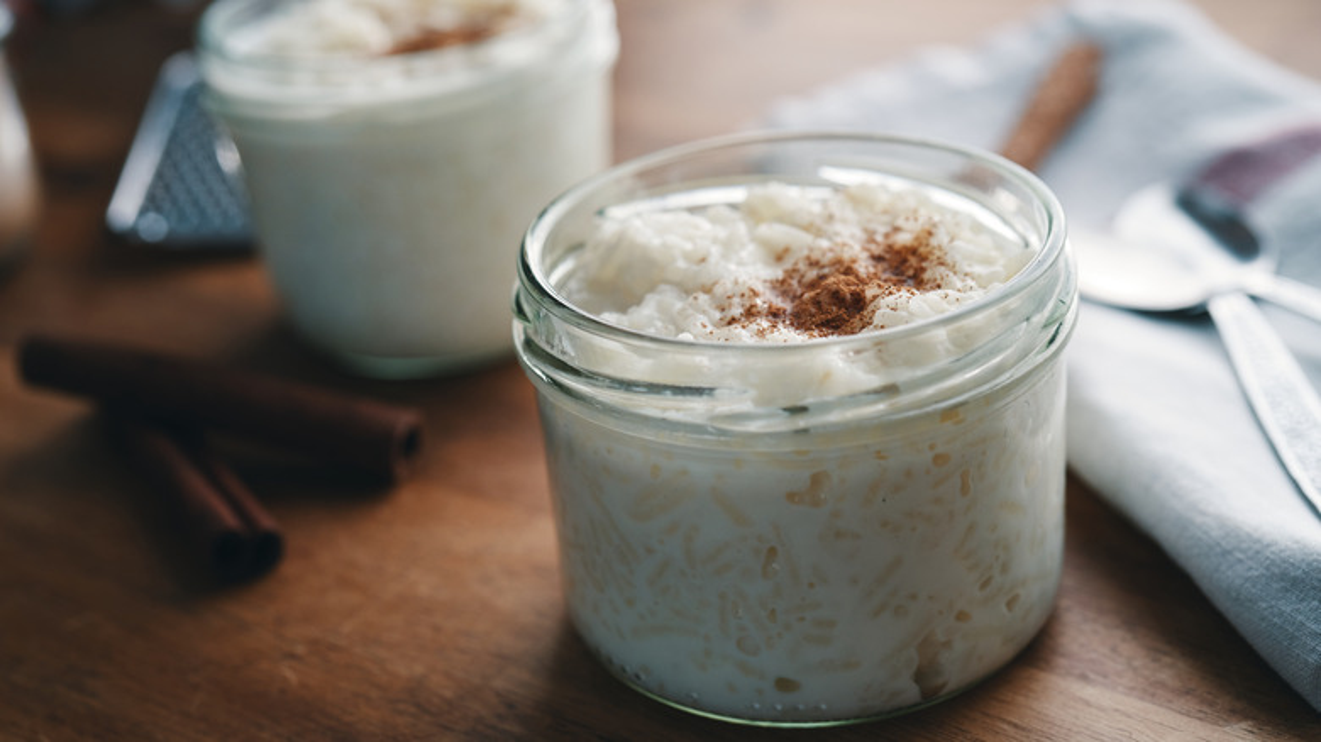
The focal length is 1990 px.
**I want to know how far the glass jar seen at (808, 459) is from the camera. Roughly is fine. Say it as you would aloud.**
Twenty-eight centimetres.

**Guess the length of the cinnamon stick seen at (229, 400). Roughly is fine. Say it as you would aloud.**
Eight centimetres.

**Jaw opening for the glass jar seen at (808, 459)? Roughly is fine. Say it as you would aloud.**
Nine centimetres.

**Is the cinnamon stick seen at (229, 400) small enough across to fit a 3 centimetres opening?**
Yes.

